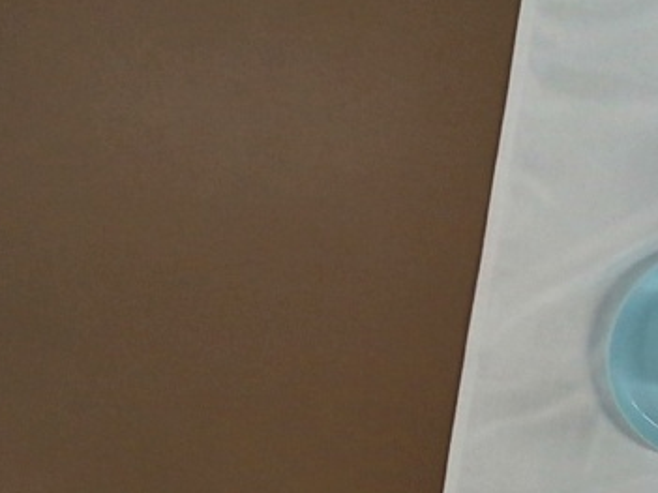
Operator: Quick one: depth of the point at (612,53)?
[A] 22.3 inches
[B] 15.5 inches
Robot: A
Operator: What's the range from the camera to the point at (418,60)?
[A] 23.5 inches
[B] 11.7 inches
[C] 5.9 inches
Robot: A
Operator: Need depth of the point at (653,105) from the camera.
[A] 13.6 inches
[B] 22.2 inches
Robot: B
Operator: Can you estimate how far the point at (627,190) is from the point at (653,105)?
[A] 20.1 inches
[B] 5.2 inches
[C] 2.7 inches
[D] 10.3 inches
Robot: C
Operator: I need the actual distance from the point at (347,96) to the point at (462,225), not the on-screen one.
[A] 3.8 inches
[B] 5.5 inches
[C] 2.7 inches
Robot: B
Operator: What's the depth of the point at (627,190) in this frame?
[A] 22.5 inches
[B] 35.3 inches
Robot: A
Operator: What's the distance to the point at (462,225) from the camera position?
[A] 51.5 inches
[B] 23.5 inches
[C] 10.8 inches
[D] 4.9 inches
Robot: B
